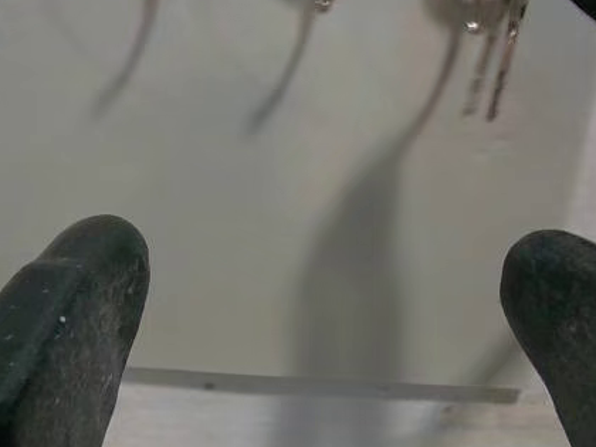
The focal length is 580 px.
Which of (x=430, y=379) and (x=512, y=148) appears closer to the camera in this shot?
(x=512, y=148)

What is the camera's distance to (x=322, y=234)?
0.256 meters

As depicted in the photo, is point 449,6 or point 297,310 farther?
point 297,310

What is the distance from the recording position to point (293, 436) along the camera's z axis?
0.934 feet

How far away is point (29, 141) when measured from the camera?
0.756ft

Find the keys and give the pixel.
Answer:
(514, 2)

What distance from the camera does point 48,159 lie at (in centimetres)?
23.3

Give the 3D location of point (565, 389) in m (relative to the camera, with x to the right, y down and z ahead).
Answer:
(0.039, 0.024, 0.085)

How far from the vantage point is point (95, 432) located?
0.080m

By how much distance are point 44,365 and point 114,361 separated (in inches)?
1.01

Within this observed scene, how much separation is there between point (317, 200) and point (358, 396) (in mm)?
101

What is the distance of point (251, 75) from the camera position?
0.234m

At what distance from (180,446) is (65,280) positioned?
0.761 feet

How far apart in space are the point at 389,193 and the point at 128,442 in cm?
16.9

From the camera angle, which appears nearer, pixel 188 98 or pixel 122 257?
pixel 122 257

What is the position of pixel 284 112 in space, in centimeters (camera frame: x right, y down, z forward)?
(-0.6, -4.6, 24.0)

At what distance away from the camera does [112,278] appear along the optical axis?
0.266 ft

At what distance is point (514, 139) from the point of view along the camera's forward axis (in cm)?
25.5
